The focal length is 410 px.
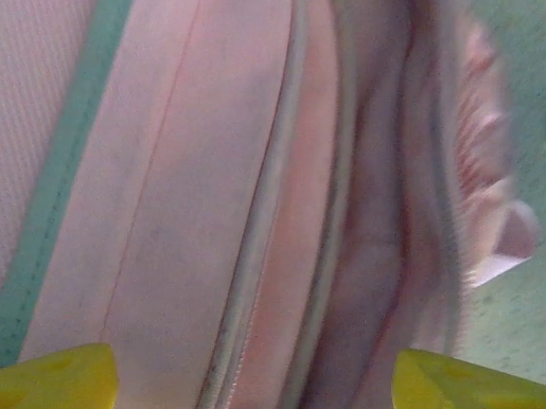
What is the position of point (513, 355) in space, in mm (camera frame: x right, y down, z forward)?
(134, 84, 234)

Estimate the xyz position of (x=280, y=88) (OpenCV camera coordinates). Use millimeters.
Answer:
(2, -34, 122)

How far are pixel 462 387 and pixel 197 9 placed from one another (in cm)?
11.3

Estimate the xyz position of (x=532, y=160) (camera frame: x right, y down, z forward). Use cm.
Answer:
(15.3, -2.6, 25.1)

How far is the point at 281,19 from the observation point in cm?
12.5

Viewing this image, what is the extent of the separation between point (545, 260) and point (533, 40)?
13.2 cm

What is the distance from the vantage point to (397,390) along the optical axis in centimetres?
9.2

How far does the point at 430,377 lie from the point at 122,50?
0.347 feet

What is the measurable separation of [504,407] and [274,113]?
8.7cm

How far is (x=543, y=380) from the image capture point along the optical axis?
0.239 m

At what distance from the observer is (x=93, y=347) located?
8.4cm

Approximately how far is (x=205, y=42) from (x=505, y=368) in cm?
23.1

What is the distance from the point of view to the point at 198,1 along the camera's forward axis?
11.8 cm

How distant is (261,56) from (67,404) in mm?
99

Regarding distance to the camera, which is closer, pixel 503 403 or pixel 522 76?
pixel 503 403

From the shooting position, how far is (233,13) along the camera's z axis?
121 millimetres

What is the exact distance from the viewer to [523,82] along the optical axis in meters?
0.254

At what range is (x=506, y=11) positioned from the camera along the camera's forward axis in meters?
0.254

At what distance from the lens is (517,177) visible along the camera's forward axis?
0.807 feet
